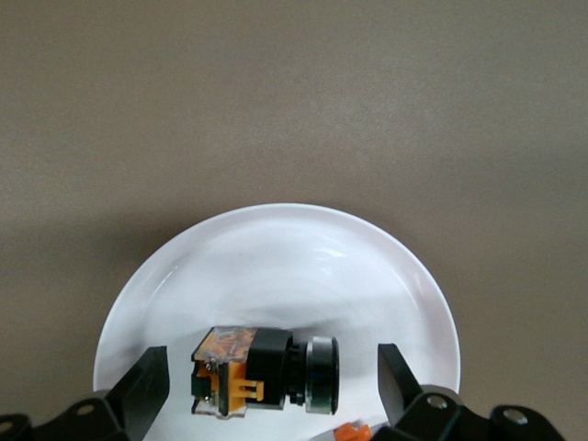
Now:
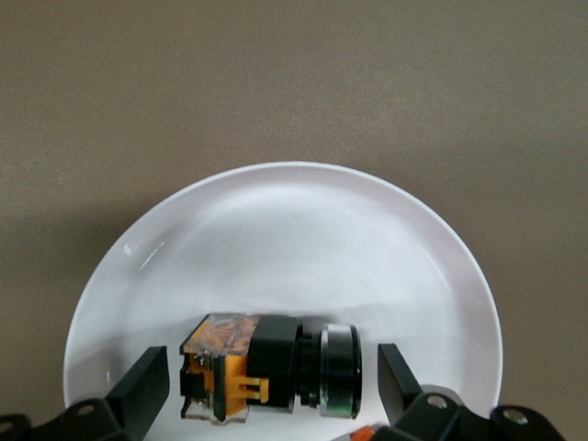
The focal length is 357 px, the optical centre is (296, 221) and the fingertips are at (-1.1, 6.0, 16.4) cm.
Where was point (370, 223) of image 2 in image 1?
[350, 250]
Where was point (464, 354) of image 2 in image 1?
[429, 359]
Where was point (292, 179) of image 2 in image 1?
[285, 215]
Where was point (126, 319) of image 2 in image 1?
[145, 331]
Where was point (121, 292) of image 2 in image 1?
[141, 309]
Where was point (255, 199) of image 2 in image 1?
[254, 231]
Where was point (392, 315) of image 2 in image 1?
[369, 327]
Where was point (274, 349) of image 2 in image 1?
[268, 357]
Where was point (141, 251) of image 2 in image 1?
[158, 273]
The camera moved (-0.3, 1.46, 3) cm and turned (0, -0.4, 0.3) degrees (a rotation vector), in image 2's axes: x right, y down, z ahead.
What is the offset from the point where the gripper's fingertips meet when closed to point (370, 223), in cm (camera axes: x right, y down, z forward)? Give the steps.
Same point in image 1: (350, 250)
Lens distortion: small
With the camera's turn undone = (350, 250) rotated by (0, 0.4, -0.3) degrees = (353, 250)
Parallax in y = 250 - 223 = 27 px
Pixels from centre = 250 - 221 = 29 px
Depth = (focal length × move down - pixels from centre × move ahead) / parallax = (357 × 1.46 - 29 × 3) / 27 = (521.22 - 87) / 27 = 434.22 / 27 = 16.1 cm
Right of the camera = (x - centre x) × depth / focal length = (370 - 296) × 16.1 / 357 = 3.3 cm
Down from the camera = (y - centre y) × depth / focal length = (223 - 221) × 16.1 / 357 = 0.1 cm
From the fingertips = (right, down, depth) - fingertips = (3.3, 0.1, 16.1) - (-1.1, 6.0, 16.4) = (4.4, -5.9, -0.3) cm
Between the fingers? no
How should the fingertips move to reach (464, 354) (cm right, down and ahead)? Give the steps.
Same point in image 1: (429, 359)
Lens distortion: small
With the camera's turn undone = (429, 359) rotated by (0, 0.4, -0.3) degrees = (433, 359)
Parallax in x = 433 - 464 = -31 px
Pixels from centre = 433 - 296 = 137 px
Depth = (focal length × move right - pixels from centre × move ahead) / parallax = (357 × (-0.3) - 137 × 3) / (-31) = (-107.1 - 411) / (-31) = -518.1 / (-31) = 16.7 cm
Right of the camera ≈ 8.0 cm
Down from the camera ≈ 6.3 cm
From the fingertips = (right, down, depth) - fingertips = (8.0, 6.3, 16.7) - (-1.1, 6.0, 16.4) = (9.1, 0.3, 0.3) cm
Between the fingers? no
